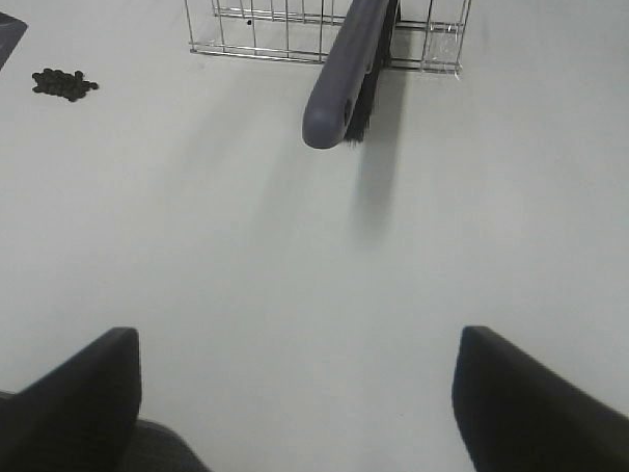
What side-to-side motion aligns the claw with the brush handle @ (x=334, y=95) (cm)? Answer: That's 2.9 cm to the right.
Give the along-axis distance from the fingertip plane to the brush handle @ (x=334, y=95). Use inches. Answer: Around 9.2 in to go.
